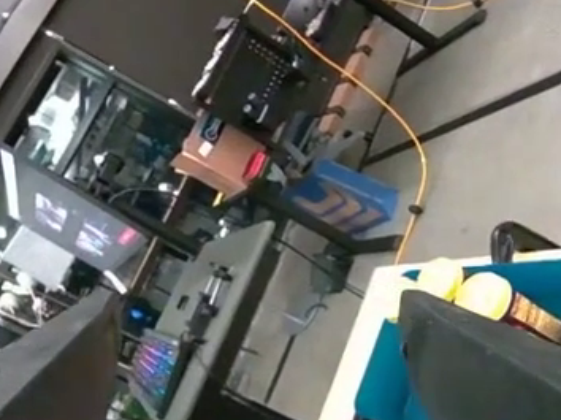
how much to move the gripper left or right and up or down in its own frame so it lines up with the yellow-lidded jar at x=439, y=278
Right 0.204 metres, then down 0.167 metres
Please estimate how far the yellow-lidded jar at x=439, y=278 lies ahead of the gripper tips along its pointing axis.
0.349 metres
